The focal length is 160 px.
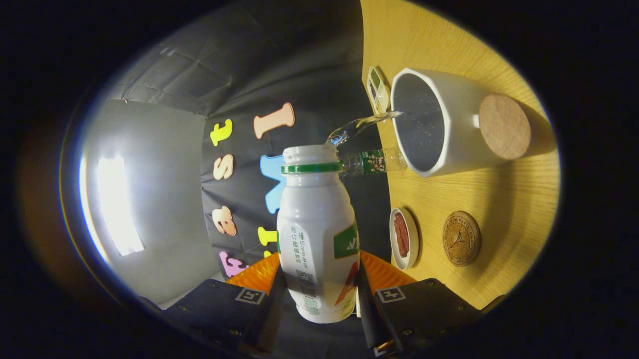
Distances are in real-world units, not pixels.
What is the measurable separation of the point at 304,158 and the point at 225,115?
3.818 ft

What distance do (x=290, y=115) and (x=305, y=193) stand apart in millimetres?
854

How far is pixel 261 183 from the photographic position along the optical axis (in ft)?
2.842

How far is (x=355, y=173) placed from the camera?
0.411 m

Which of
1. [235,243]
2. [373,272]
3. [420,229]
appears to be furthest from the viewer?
[235,243]

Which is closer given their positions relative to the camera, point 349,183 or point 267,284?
point 267,284

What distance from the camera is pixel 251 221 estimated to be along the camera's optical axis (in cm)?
89.3

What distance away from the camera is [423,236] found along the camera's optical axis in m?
0.293

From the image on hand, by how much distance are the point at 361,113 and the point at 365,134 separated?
129 mm

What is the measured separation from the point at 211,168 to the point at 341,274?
3.886ft

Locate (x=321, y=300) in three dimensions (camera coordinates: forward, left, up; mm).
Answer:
(88, 2, -92)

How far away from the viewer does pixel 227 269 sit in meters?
0.956

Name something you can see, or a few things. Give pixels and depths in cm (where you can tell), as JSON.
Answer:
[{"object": "small clear bottle", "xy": [372, 162]}, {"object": "small white dish", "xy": [405, 238]}, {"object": "round cork coaster", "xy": [504, 127]}, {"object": "white bottle", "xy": [318, 234], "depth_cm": 8.2}, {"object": "wooden tabletop", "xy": [499, 199]}, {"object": "white cup", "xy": [434, 124]}]

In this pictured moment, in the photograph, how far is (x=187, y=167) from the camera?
36.63 inches

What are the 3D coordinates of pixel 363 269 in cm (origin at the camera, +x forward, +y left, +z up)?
(9.9, -2.7, -6.7)

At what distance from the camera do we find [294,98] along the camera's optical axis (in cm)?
77.7

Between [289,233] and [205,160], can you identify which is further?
[205,160]

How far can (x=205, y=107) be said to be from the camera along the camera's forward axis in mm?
778
